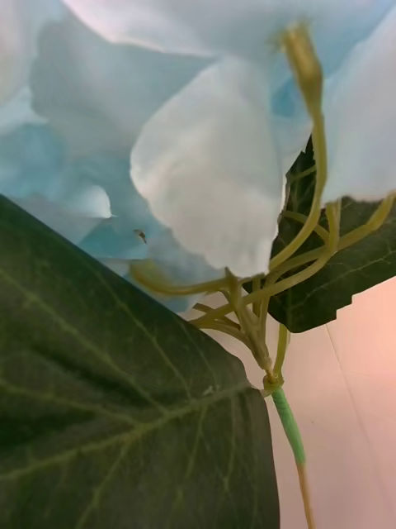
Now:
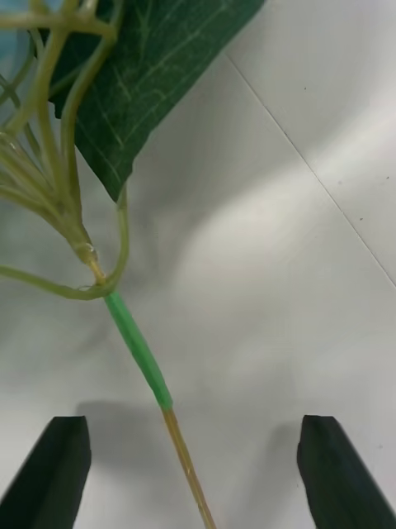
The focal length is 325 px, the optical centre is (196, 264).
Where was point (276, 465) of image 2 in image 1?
out of view
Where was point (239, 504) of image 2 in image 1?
out of view
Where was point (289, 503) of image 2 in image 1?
out of view
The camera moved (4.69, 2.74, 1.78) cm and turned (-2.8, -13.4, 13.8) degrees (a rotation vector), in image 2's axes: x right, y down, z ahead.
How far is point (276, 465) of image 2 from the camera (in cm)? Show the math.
In image 1: out of view, so can't triangulate
Depth ~ 11.5 cm
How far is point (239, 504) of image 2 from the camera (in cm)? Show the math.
In image 1: out of view, so can't triangulate
Depth ~ 11.7 cm
